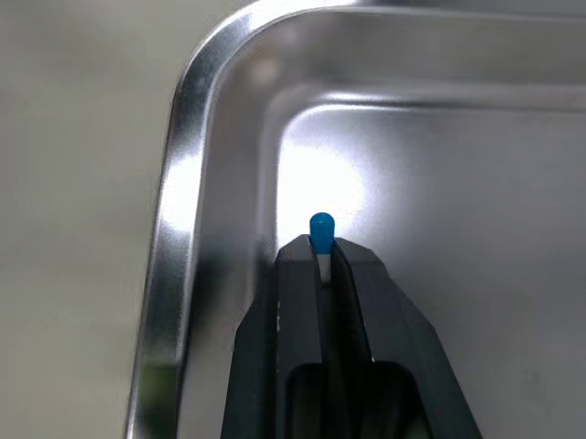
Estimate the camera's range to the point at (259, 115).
11 cm

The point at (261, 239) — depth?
10 cm

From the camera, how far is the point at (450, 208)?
12 cm

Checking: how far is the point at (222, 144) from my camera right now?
11 cm

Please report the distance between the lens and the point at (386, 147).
12 cm

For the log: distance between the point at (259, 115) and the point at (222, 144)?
2 cm

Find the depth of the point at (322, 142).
12 cm

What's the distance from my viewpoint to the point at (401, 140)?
13 cm

